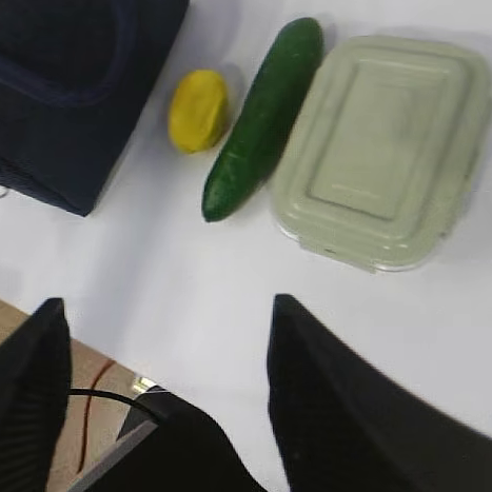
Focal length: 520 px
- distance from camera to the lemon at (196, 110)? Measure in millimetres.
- It's roughly 399 millimetres from the lens.
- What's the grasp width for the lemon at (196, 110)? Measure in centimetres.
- 4.9 centimetres
